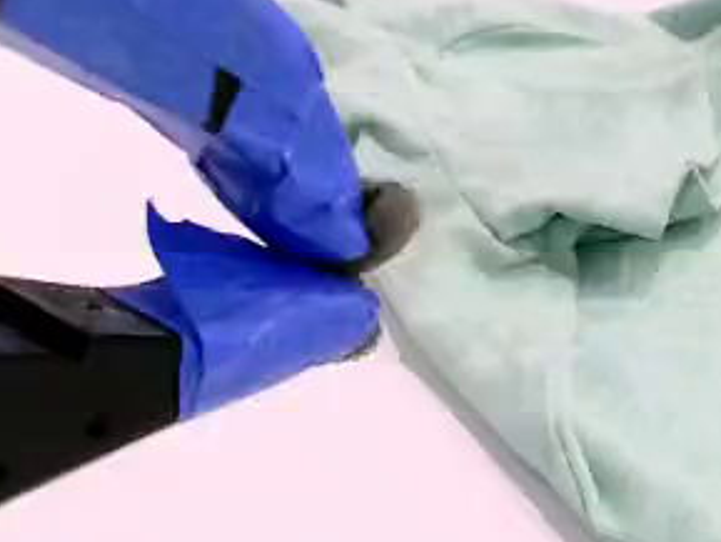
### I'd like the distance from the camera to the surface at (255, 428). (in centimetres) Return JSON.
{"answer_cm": 20.3}

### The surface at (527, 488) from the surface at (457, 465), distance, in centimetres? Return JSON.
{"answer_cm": 1.4}

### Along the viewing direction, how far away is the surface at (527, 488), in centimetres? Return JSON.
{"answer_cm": 17.6}

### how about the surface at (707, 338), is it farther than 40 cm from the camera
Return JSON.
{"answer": false}

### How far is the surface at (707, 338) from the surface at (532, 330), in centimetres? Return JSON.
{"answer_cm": 3.5}

